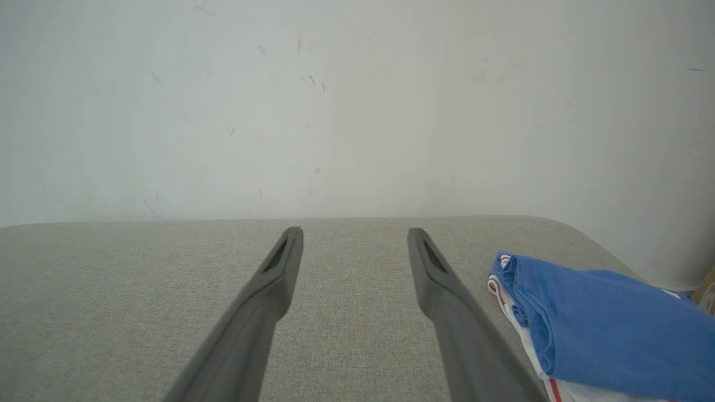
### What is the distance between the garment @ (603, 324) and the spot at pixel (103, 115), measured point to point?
0.803 meters

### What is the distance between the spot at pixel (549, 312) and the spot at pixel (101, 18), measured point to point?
0.750 meters

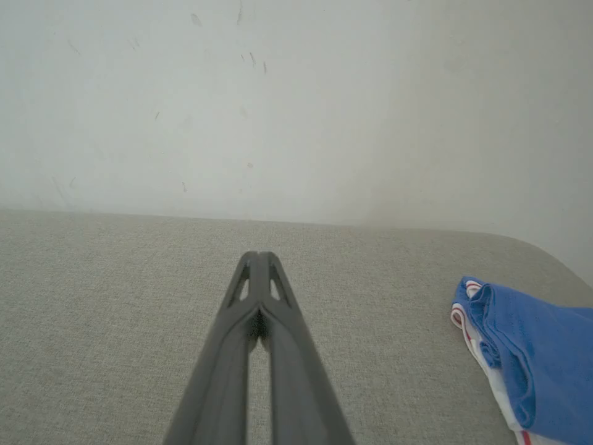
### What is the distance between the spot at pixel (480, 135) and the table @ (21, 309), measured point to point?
0.621 meters

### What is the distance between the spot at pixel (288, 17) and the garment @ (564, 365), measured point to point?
0.469 meters

